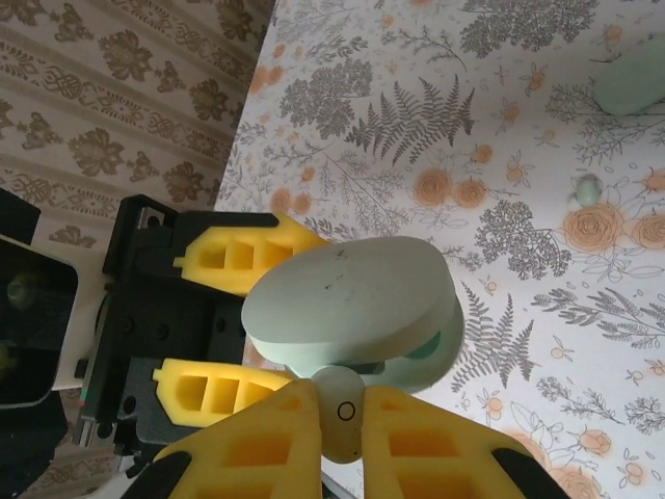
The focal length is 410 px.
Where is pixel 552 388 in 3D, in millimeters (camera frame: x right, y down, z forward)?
(172, 110, 318)

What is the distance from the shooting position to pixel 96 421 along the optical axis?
0.137 metres

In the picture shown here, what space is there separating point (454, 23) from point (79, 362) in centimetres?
45.6

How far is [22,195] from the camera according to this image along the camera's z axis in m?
0.514

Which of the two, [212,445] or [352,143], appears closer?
[212,445]

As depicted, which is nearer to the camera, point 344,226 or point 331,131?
point 344,226

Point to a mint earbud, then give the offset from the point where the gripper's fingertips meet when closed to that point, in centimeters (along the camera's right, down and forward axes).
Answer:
(343, 421), offset (0.0, 0.1, -0.7)

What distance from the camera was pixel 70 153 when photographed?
0.542 meters

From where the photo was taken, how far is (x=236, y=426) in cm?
7.1

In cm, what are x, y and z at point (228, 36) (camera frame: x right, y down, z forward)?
(-17.8, -35.2, 66.8)

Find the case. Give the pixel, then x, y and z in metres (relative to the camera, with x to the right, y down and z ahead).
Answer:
(353, 301), at (0.005, 0.013, 0.102)

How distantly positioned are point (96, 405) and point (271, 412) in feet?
0.314

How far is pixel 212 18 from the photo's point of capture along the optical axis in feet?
2.106

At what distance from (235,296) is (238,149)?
0.500 metres

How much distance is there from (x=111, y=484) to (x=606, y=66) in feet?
1.842

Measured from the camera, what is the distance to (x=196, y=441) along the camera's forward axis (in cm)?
6.6

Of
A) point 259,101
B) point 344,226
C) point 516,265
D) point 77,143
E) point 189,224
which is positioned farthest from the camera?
point 259,101

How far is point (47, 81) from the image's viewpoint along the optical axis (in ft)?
1.661

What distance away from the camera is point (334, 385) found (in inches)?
3.52
